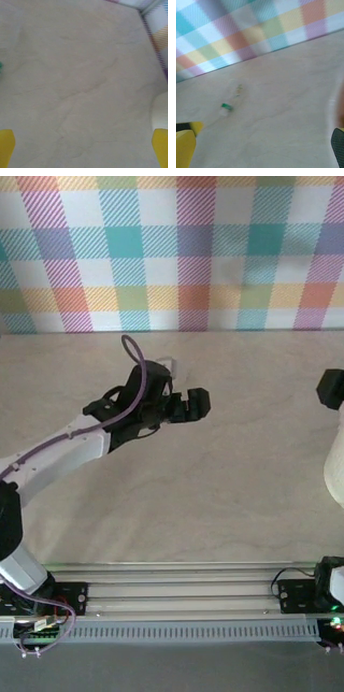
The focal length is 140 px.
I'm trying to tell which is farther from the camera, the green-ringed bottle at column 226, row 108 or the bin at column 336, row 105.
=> the green-ringed bottle
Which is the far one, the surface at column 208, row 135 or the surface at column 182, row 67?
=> the surface at column 182, row 67
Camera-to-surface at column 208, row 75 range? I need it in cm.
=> 82.8 centimetres
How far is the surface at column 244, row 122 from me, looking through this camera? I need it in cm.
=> 54.8 centimetres
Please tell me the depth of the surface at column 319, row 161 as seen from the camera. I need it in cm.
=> 37.9 centimetres
